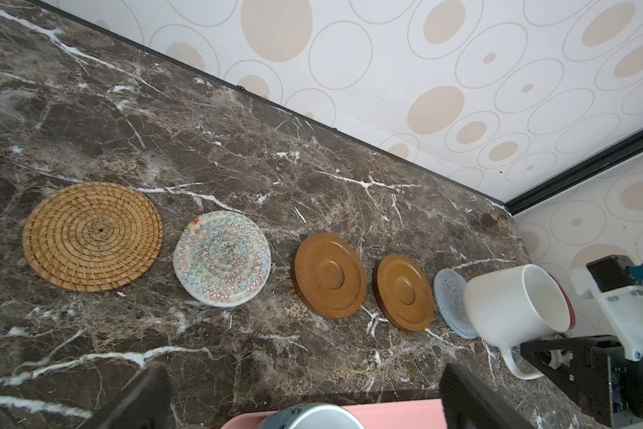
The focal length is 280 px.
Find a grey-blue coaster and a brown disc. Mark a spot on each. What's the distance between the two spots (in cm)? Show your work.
Grey-blue coaster: at (450, 283), depth ≈ 47.1 cm
Brown disc: at (93, 231), depth ≈ 25.9 cm
Gap in the image plane ≈ 45.6 cm
Depth gap = 47.1 - 25.9 = 21.2 cm
Straight-line distance = √(gap in the image plane² + depth gap²) = √(45.6² + 21.2²) = 50.3 cm
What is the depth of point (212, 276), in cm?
29.1
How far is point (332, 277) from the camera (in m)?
0.363
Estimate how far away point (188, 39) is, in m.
0.418
